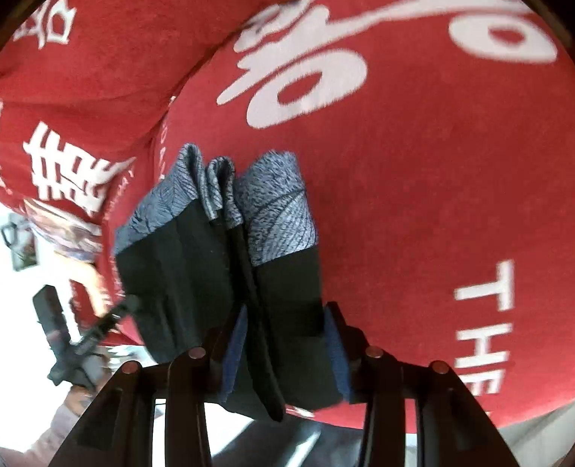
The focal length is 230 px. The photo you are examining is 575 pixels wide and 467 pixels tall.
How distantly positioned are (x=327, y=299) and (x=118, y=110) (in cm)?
42.0

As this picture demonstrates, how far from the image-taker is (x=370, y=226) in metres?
0.14

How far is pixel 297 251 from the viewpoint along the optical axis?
118 mm

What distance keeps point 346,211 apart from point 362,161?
35 millimetres

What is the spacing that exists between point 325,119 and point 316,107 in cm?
1.5

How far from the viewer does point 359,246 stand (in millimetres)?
143

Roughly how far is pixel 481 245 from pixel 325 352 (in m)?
0.11

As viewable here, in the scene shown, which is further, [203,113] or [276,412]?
[203,113]

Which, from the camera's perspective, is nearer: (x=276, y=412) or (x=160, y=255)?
(x=276, y=412)

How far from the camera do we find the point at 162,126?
0.33 m

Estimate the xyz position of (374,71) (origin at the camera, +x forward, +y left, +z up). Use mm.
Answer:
(127, -62, 116)

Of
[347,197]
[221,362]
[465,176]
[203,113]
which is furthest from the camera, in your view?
[203,113]

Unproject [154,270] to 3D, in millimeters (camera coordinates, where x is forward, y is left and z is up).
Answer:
(190, 125, -33)

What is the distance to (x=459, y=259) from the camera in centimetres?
10.6

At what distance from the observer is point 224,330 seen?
0.301 feet

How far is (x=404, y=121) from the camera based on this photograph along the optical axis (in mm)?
120

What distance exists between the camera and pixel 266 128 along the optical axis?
185 mm

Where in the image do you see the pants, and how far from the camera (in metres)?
(221, 257), 0.126 metres
